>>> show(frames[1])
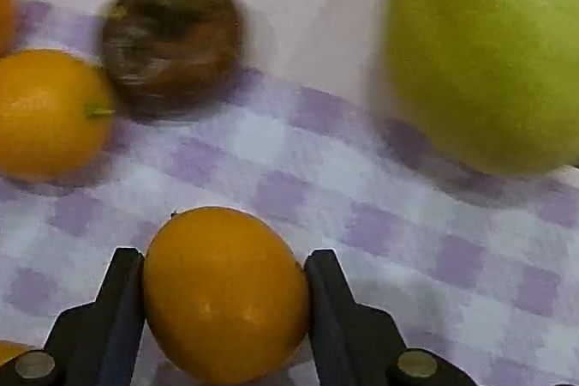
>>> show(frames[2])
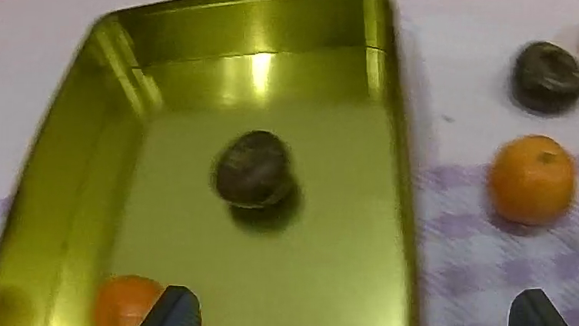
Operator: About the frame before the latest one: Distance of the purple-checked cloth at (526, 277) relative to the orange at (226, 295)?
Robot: Approx. 83 mm.
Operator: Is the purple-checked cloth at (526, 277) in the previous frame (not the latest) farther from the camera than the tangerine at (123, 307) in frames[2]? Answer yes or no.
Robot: No.
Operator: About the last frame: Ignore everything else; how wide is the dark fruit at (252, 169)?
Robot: Approx. 38 mm.
